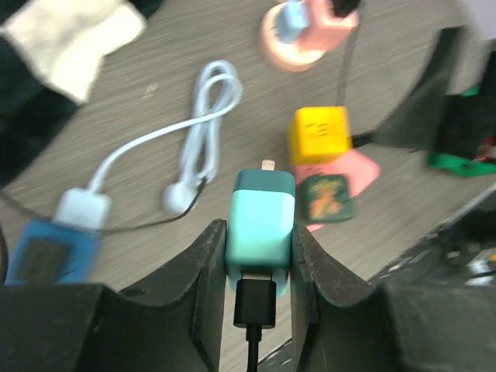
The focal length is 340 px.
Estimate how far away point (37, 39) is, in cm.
31.0
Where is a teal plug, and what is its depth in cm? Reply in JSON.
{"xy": [262, 213], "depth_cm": 13.5}
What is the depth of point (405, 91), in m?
0.594
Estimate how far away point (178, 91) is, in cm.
45.0
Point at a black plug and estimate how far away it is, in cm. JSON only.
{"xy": [255, 310], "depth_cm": 12.0}
